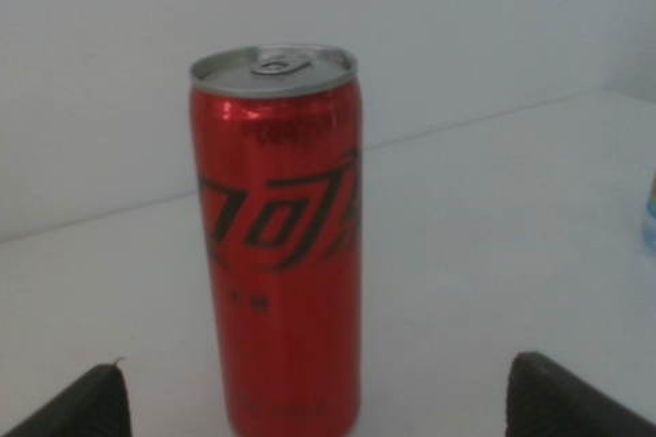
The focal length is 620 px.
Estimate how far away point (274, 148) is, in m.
0.170
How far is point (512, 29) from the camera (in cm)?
57.4
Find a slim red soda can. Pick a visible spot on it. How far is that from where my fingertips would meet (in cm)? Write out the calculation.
Where the fingertips would meet: pixel (320, 398), depth ≈ 11.9 cm
Slim red soda can: pixel (274, 93), depth ≈ 16.5 cm
Ahead = object depth − fingertip depth = 16.5 − 11.9 = 4.6 cm
Right of the fingertips ≈ -1.1 cm
Down from the fingertips ≈ -7.0 cm
Straight-line distance = √(ahead² + right² + down²) = √(4.6² + (-1.1)² + (-7.0)²) = 8.4 cm
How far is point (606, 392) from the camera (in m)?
0.280
